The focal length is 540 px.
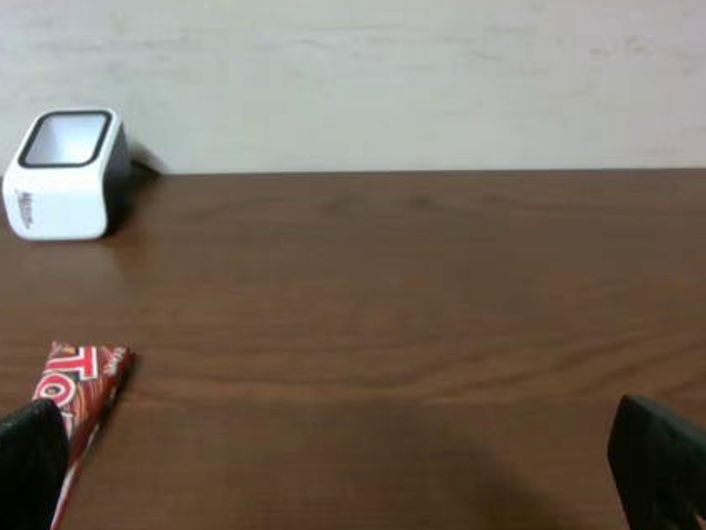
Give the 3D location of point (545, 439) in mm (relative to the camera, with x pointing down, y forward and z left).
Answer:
(94, 296, -103)

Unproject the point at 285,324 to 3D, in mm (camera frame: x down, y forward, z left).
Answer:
(41, 377, 47)

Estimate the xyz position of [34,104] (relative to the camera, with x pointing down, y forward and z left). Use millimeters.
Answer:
(-169, 549, 336)

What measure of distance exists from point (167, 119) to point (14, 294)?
24.6 cm

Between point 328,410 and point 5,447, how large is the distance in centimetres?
24.6

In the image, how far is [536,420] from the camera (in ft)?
1.009

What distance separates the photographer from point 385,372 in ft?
1.109

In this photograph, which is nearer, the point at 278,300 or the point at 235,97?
the point at 278,300

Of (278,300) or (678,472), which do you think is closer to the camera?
(678,472)

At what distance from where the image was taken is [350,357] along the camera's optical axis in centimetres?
35.0

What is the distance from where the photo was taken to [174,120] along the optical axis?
564 mm

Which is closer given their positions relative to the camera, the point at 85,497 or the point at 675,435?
the point at 675,435

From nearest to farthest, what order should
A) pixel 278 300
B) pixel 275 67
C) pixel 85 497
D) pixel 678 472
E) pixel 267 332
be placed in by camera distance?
1. pixel 678 472
2. pixel 85 497
3. pixel 267 332
4. pixel 278 300
5. pixel 275 67

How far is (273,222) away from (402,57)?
212 millimetres

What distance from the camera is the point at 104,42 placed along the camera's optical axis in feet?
1.709

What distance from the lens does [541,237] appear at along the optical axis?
18.81 inches

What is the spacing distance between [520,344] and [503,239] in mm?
137

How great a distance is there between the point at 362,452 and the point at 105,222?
1.029 ft

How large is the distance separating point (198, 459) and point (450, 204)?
34.4 centimetres

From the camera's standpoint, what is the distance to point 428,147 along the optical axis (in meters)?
0.589

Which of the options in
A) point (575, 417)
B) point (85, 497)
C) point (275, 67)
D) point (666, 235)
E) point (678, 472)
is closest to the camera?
point (678, 472)

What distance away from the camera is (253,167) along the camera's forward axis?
0.595m

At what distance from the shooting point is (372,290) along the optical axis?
1.351 feet
